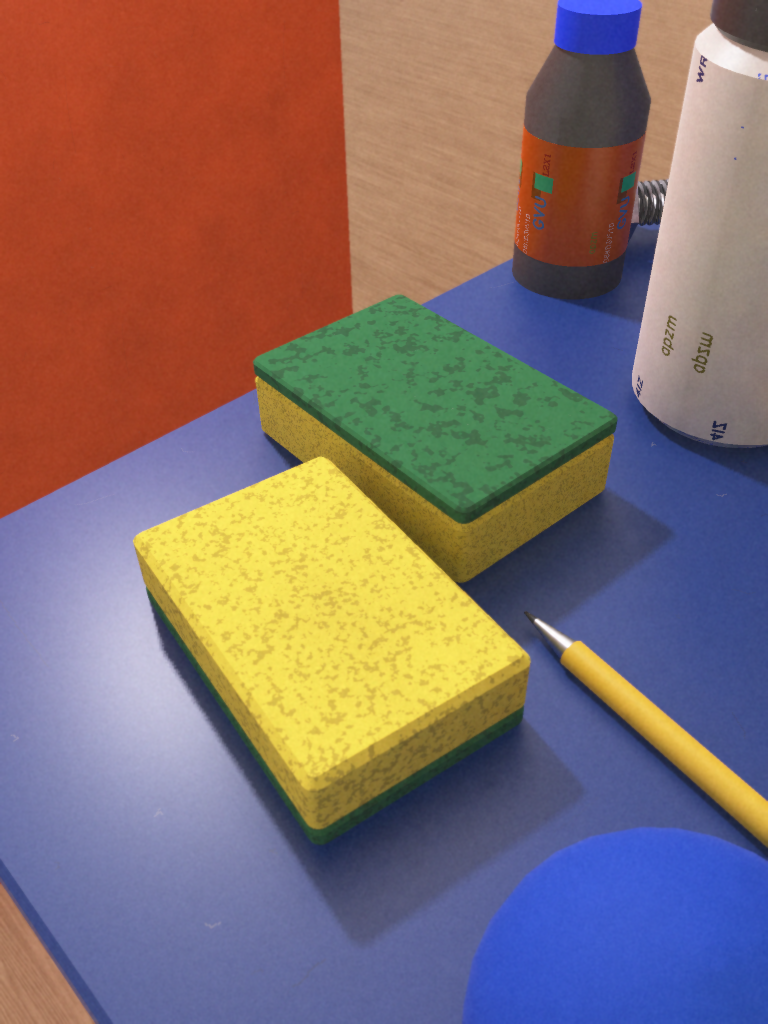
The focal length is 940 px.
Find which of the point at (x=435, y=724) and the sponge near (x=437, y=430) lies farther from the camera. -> sponge near (x=437, y=430)
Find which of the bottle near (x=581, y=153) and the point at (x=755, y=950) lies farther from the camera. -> bottle near (x=581, y=153)
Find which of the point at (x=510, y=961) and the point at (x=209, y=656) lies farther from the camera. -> point at (x=209, y=656)
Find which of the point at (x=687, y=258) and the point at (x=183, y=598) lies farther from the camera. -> point at (x=687, y=258)
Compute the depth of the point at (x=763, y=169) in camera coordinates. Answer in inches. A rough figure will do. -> 10
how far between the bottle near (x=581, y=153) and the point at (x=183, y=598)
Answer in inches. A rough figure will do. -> 9
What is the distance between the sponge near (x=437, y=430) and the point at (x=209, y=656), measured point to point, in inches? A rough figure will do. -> 4
